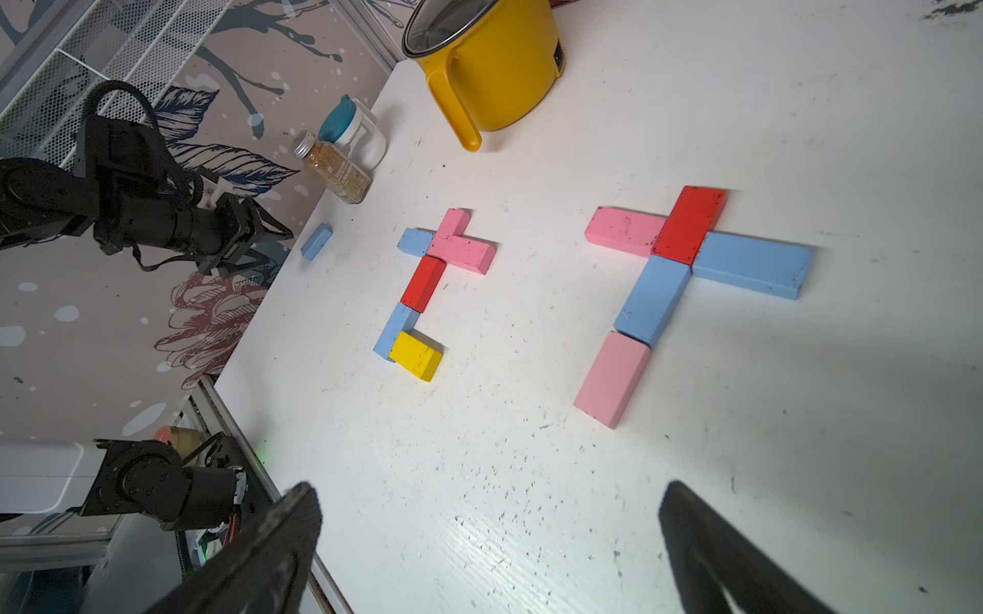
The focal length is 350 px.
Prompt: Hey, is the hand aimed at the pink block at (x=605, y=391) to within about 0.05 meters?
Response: Nope.

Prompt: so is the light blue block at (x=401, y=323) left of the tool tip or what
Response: Yep.

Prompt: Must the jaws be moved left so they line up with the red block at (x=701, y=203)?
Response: Nope.

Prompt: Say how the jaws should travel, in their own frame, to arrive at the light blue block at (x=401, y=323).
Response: Left 0.102 meters, down 0.105 meters, forward 0.277 meters.

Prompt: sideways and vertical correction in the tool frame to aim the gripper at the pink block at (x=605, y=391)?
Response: Right 0.081 meters, down 0.074 meters.

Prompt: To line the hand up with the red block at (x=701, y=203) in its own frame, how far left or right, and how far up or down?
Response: Right 0.158 meters, up 0.035 meters.

